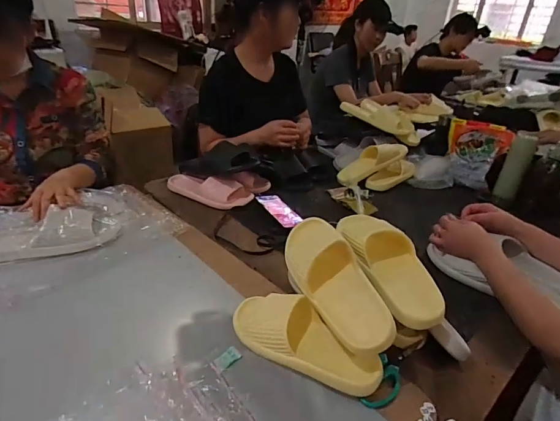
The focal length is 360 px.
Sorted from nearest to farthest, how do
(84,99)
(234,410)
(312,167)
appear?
(234,410), (84,99), (312,167)

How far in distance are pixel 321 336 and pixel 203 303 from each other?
23.5cm

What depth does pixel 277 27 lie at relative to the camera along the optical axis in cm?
121.8

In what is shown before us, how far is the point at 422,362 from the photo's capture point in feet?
1.931

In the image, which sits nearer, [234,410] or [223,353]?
[234,410]

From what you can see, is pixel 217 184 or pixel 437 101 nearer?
pixel 217 184

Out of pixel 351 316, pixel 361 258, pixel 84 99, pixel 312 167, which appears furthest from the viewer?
pixel 312 167

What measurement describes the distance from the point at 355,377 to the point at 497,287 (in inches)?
17.32

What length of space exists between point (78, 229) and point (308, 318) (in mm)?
532

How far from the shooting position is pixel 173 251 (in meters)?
0.788

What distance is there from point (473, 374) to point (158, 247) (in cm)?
64.4

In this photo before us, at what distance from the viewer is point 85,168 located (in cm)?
99.7

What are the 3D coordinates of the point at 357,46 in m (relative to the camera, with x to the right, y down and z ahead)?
(0.416, -0.880, 1.943)

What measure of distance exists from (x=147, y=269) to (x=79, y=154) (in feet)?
1.938

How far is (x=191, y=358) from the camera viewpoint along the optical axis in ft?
1.781

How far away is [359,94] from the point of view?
213.0cm

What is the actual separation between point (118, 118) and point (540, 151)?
7.533 ft

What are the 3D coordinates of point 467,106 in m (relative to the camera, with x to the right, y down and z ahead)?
(0.725, -0.401, 1.396)

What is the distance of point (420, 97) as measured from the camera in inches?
77.24

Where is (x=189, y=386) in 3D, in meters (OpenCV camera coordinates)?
(-0.125, 0.243, 0.501)

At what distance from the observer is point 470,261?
776 millimetres

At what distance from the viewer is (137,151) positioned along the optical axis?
237.7cm

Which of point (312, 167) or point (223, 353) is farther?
point (312, 167)
